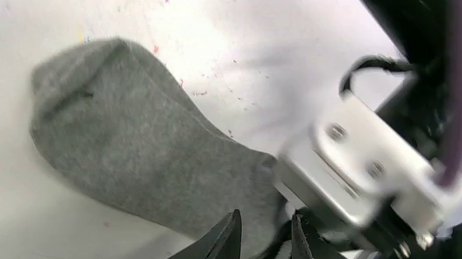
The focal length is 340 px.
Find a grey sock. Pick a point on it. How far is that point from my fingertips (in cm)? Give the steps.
Where the fingertips would meet: at (265, 220), depth ~ 14.9 cm
Grey sock: at (117, 127), depth ~ 19.9 cm
Ahead = object depth - fingertip depth = 19.9 - 14.9 = 5.0 cm
Right of the fingertips ~ -8.8 cm
Down from the fingertips ~ -4.8 cm
Total distance = sqrt(ahead**2 + right**2 + down**2) = sqrt(5.0**2 + (-8.8)**2 + (-4.8)**2) = 11.2 cm
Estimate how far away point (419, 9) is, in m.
0.15
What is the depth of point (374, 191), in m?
0.12
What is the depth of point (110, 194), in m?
0.19
